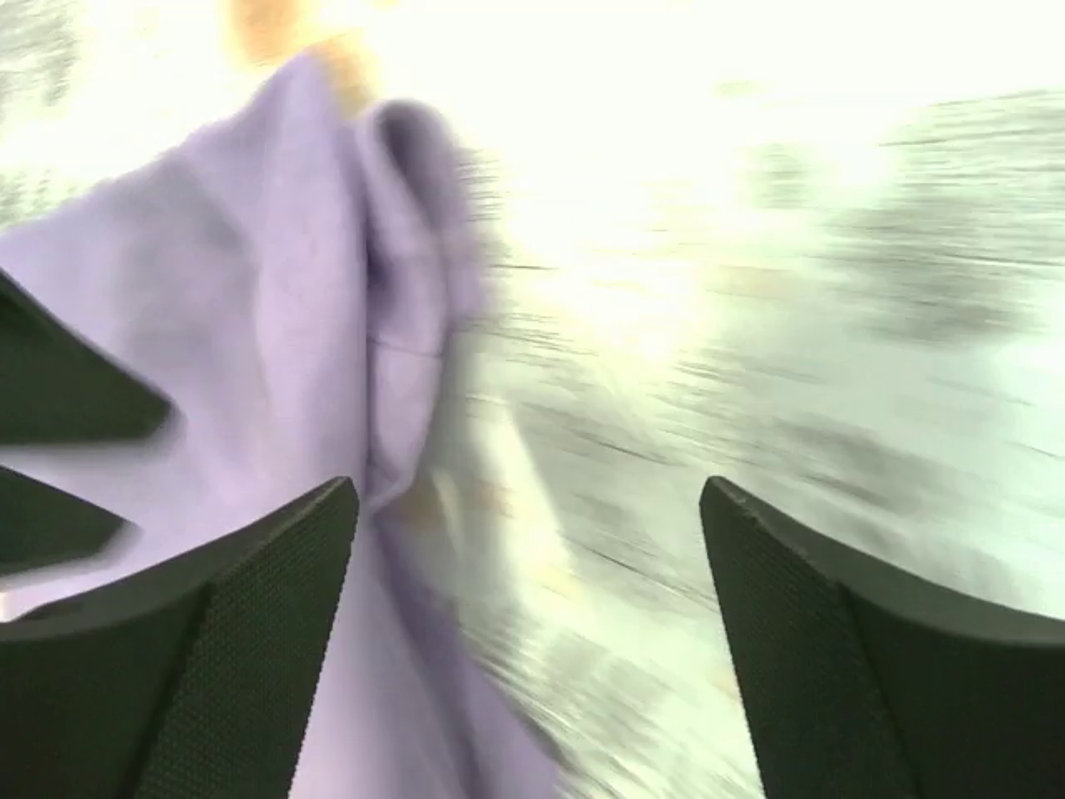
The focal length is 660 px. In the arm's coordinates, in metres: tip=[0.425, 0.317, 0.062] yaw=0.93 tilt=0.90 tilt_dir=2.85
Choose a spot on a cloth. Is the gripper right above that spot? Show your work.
Cloth: pixel (278, 273)
Spot straight below the gripper: (589, 466)
Offset right in the picture ~ -0.088 m
Offset up in the picture ~ 0.056 m
Picture right, in the arm's axes = (cos(yaw), sin(yaw)) = (cos(0.93), sin(0.93)) = (0.598, 0.802)
Picture up, in the arm's axes = (-sin(yaw), cos(yaw)) = (-0.802, 0.598)
Move = offset right * picture right + offset up * picture up = -0.088 * (0.598, 0.802) + 0.056 * (-0.802, 0.598) = (-0.098, -0.037) m
Target = tip + move = (0.425, 0.317) + (-0.098, -0.037) = (0.327, 0.280) m
Distance to move = sqrt((-0.098)**2 + (-0.037)**2) = 0.105 m
Lined up (within 0.02 m)? 0.105 >= 0.02, so no
